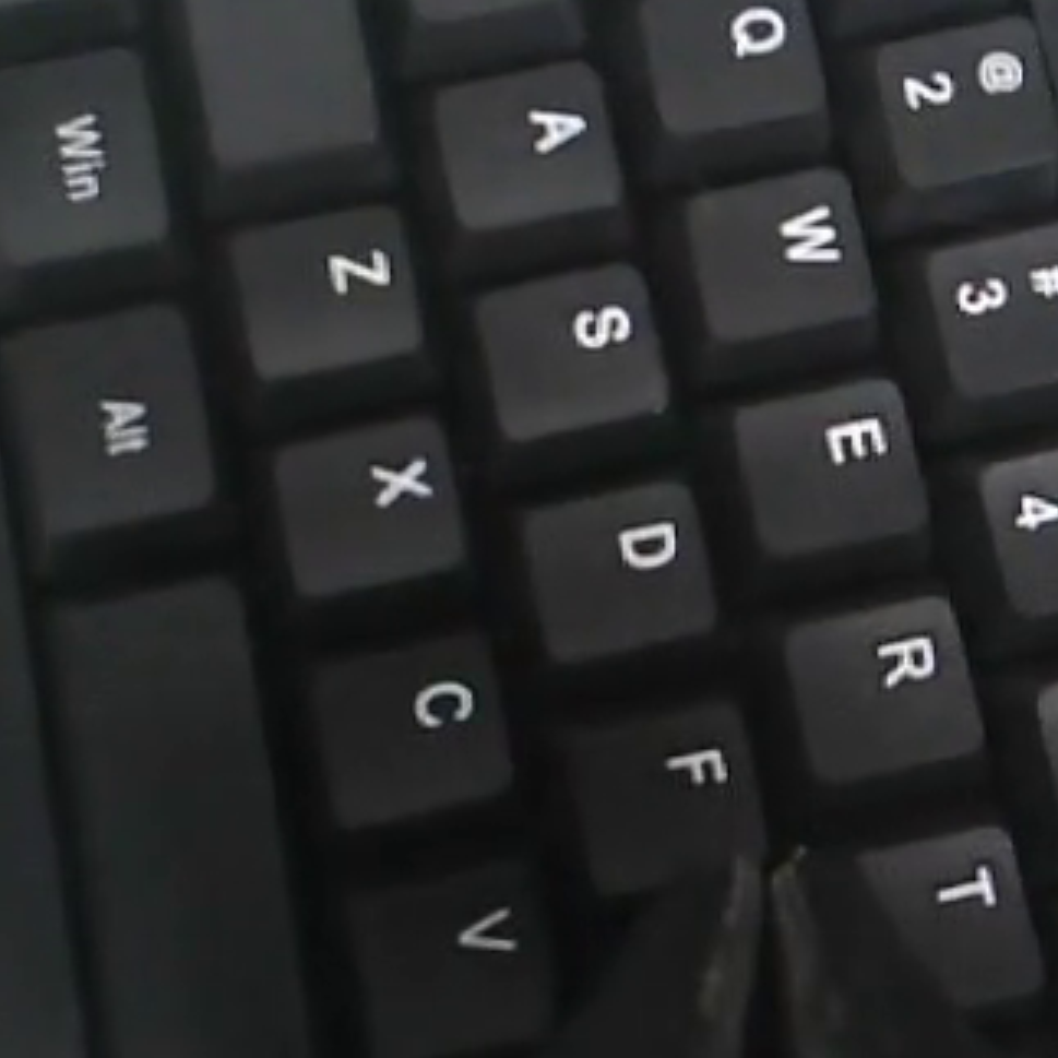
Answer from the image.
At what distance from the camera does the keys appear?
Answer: 136mm
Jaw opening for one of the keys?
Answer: 15mm
